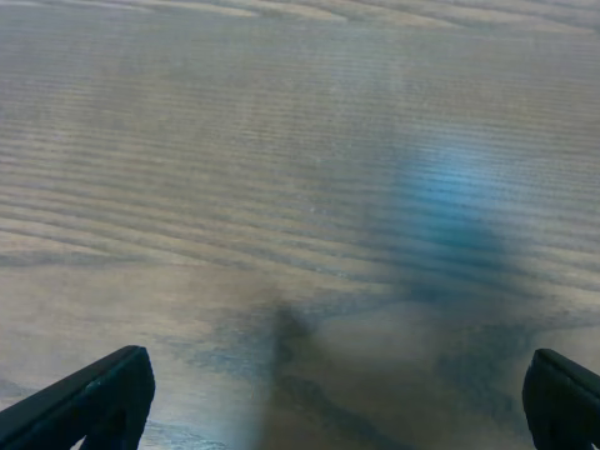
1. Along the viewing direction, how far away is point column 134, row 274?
approx. 199 mm
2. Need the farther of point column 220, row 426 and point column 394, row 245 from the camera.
point column 394, row 245
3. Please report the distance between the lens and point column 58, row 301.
approx. 197 mm
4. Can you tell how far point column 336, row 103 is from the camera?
approx. 234 mm
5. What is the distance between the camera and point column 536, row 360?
approx. 87 mm
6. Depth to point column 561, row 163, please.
approx. 201 mm
